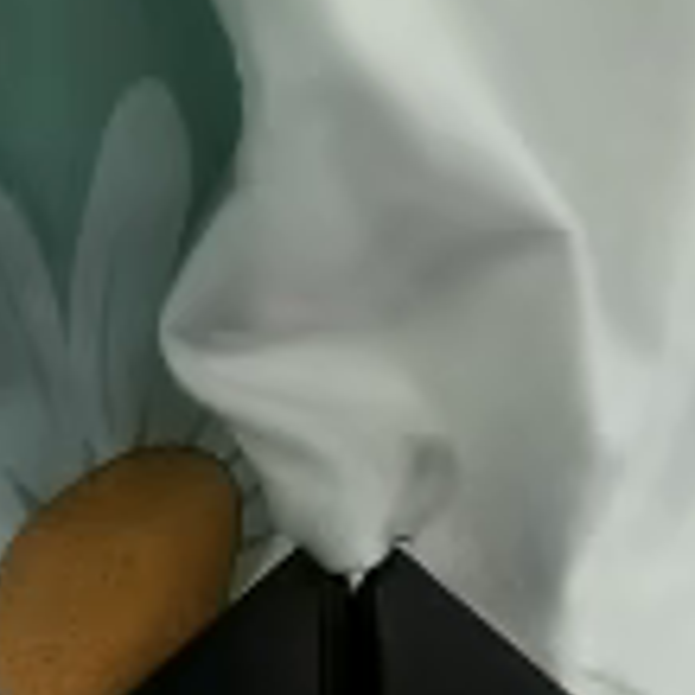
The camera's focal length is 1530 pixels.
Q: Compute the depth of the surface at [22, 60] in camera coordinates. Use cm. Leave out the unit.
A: 14.3
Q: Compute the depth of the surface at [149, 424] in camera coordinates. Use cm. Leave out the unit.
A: 17.3
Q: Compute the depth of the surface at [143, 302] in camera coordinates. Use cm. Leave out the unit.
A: 16.5
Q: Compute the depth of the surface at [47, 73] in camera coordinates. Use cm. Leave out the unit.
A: 14.5
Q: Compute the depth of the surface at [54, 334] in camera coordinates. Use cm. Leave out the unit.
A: 15.9
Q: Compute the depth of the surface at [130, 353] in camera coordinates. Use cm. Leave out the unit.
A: 16.7
